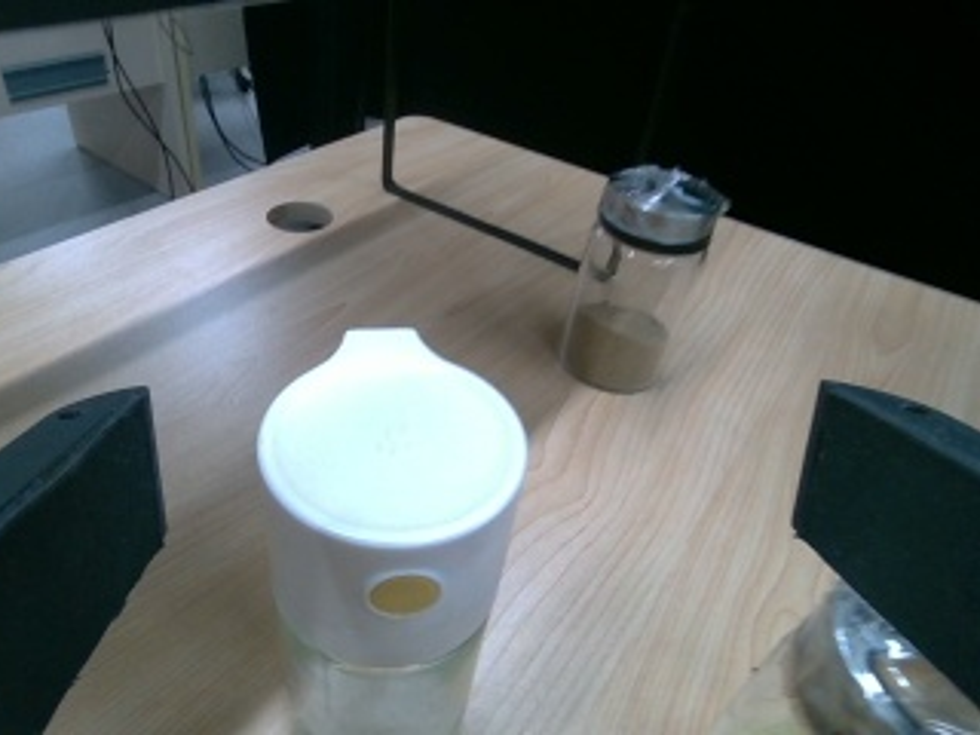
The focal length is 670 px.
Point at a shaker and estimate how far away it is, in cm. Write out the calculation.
Location: (396, 506)
Opposite edges: (267, 531), (509, 531)
Apparent size = 509 - 267 = 242 px
Actual size ≈ 5.7 cm
Distance = focal length × actual size / apparent size = 670 × 5.7 / 242 = 15.8 cm
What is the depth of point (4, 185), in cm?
186.1
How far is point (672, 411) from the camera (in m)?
0.38
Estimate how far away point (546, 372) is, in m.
0.41
